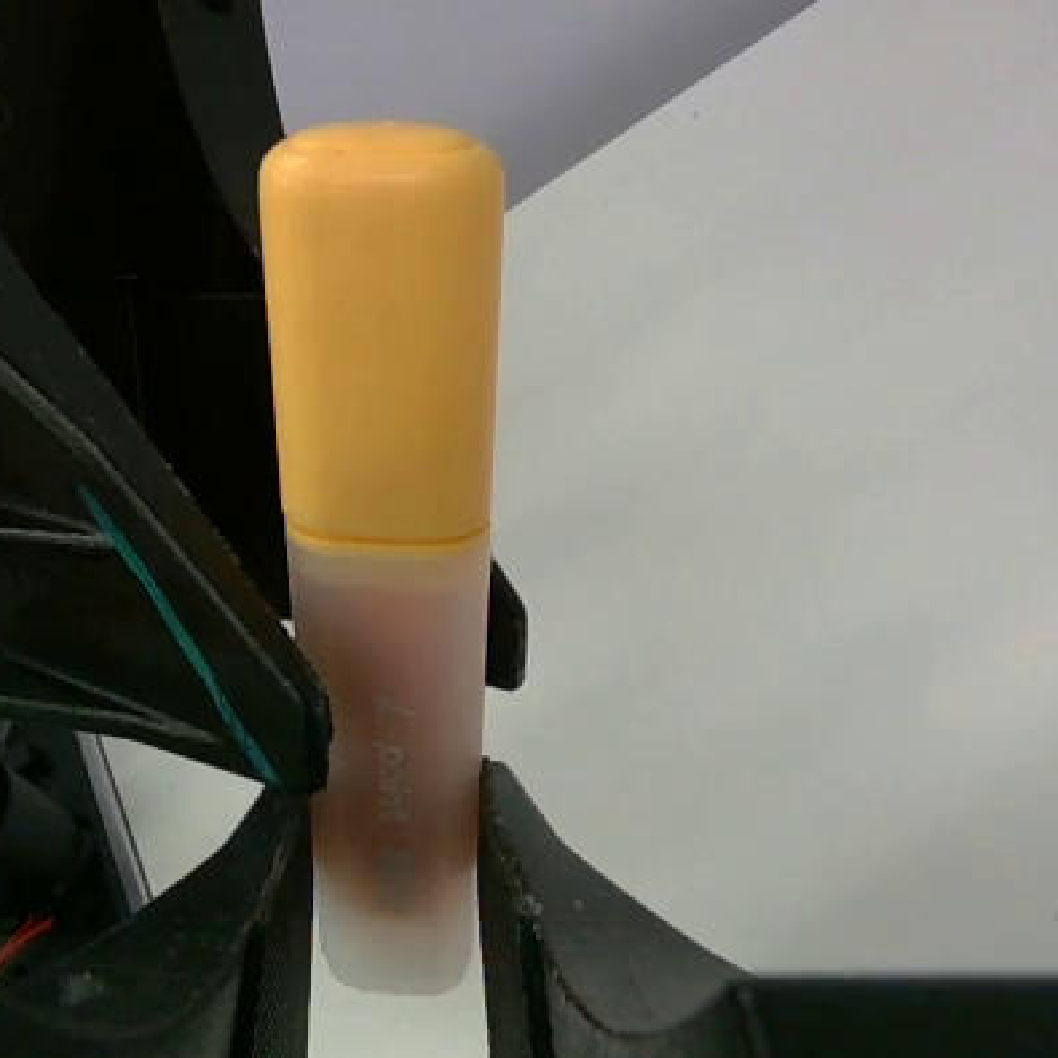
The real width of the orange cap at x=381, y=215 is roughly 2.3 centimeters.
From where the picture was taken, the orange cap at x=381, y=215 is about 9.7 centimeters away.
From one end to the other, the orange cap at x=381, y=215 is roughly 4.1 centimeters.
